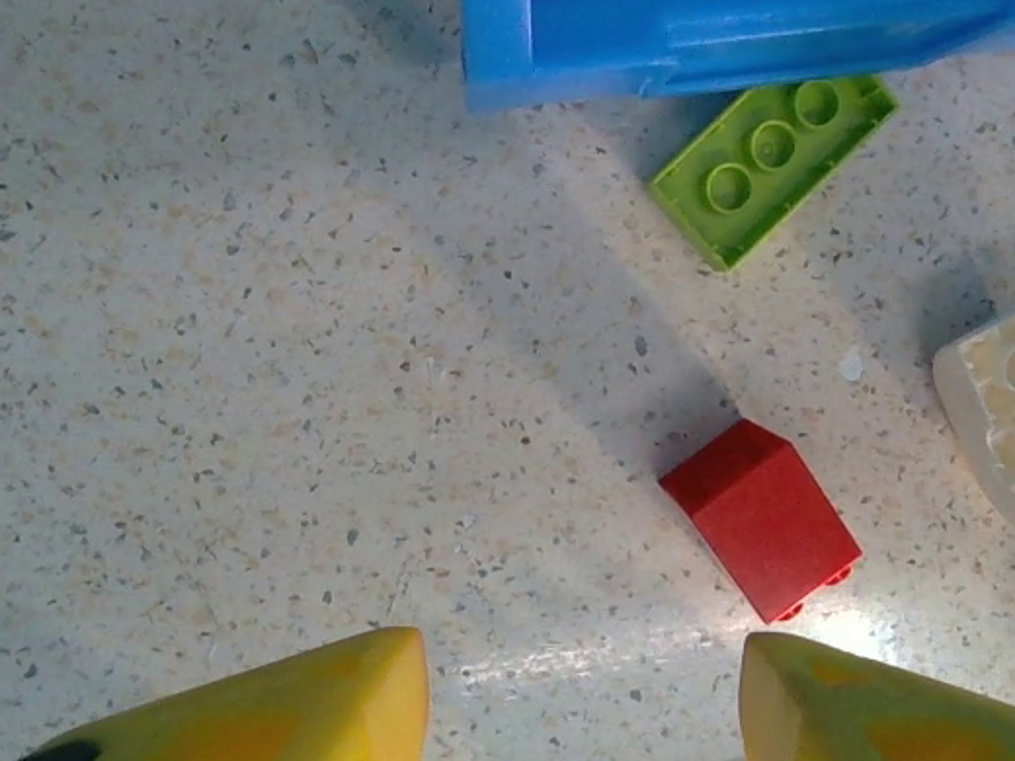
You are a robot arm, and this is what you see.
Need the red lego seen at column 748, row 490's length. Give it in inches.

~1.8 in

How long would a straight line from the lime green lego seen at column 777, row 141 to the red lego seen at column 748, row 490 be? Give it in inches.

~3.6 in

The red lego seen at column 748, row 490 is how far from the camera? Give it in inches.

~7.5 in

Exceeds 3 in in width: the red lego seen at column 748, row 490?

no

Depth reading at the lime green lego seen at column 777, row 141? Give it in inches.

~7.8 in

